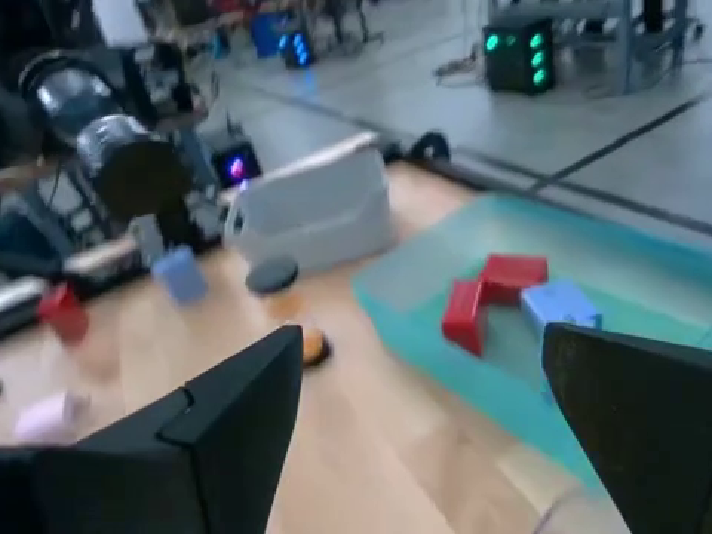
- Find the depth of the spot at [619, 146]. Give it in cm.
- 241.2 centimeters
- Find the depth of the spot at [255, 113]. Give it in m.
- 5.009 meters
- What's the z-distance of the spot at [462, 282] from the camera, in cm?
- 41.3 centimeters
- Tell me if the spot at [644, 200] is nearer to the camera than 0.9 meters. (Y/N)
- N
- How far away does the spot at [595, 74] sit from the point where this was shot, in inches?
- 131.9 inches
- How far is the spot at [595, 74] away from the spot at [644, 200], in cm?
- 184.3 centimeters
